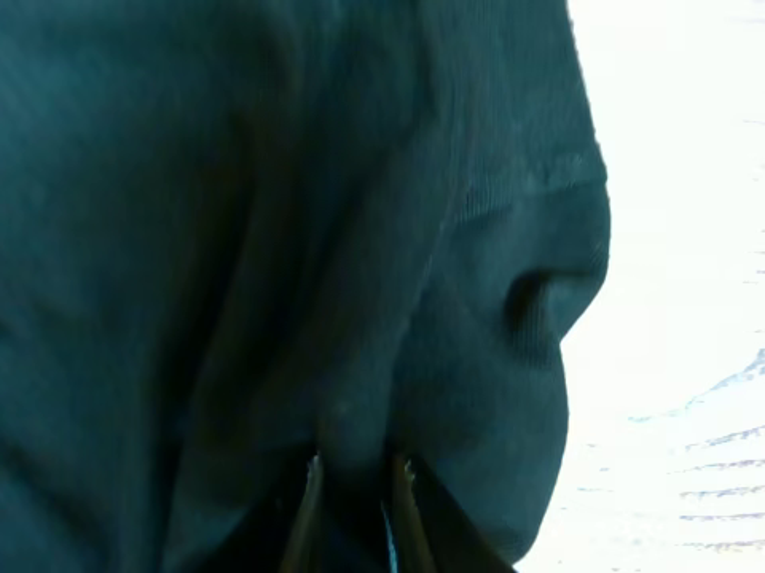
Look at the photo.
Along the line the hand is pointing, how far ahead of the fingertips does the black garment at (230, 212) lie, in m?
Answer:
Close to 0.05 meters.
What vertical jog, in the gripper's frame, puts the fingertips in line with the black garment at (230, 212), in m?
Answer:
You'd move 0.03 meters up.
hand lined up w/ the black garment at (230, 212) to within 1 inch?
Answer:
no
